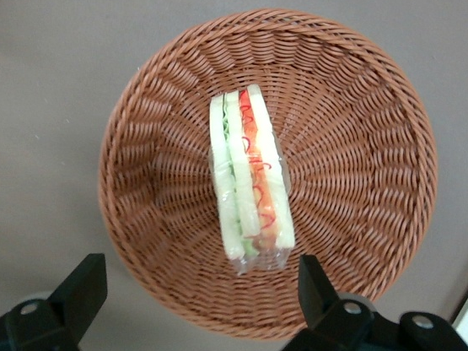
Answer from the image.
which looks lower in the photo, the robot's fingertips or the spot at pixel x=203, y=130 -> the robot's fingertips
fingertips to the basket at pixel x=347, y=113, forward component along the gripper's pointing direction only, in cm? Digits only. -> 16.4
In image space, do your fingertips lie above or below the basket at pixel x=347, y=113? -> below
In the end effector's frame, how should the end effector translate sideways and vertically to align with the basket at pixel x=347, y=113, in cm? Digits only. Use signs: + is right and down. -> (+12.8, -6.6)
